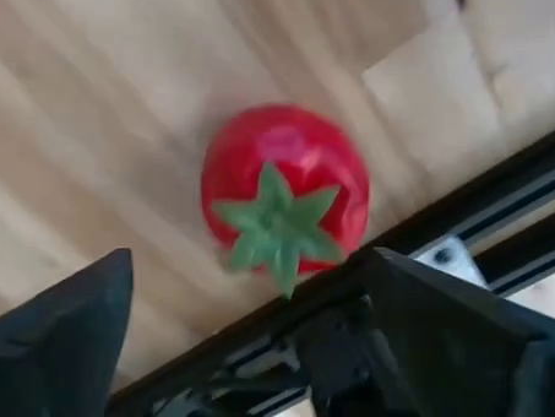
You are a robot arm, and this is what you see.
<question>is the black frame rail near <482, 209> farther from the camera than the red tomato-like fruit near <284, 196> or closer? one word please</question>
<answer>Farther</answer>
<question>Locate the black frame rail near <482, 209> first; is the red tomato-like fruit near <284, 196> on its left or right side in the image?</question>
<answer>Left</answer>
